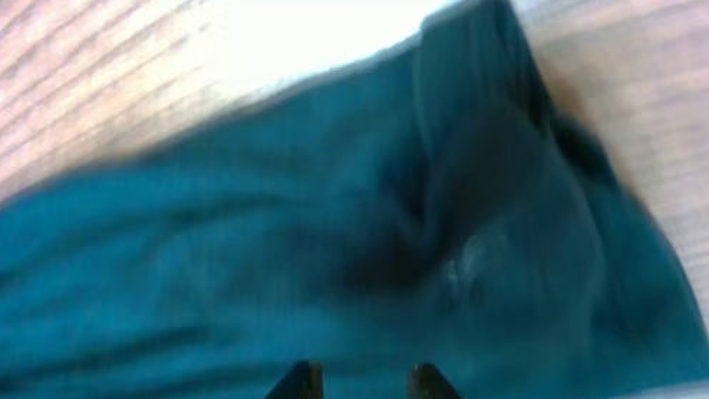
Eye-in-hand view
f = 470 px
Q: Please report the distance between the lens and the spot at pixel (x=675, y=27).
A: 13.5 centimetres
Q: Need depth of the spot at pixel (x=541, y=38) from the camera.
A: 14.3 centimetres
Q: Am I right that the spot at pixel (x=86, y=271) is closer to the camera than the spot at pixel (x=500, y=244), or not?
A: No
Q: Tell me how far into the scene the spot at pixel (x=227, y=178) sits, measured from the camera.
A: 17.5 centimetres
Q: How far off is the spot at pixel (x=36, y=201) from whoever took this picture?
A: 19.4 centimetres
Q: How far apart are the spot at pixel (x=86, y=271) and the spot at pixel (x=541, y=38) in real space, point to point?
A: 19.9 centimetres
